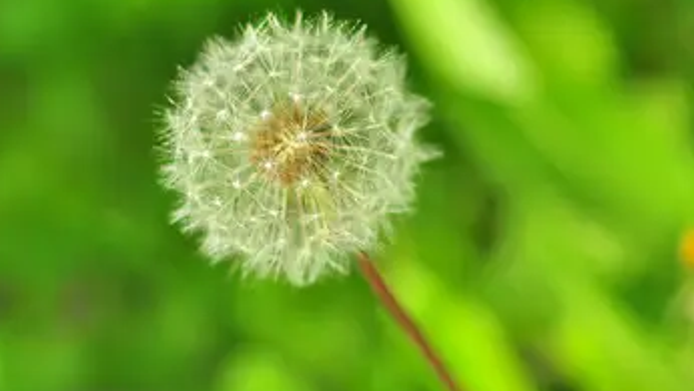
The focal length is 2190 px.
Q1. How much jaw opening does the dandelion seed near x=293, y=147 require (centimetres)? A rough figure will do. Tell me briefly.
A1. About 4cm.

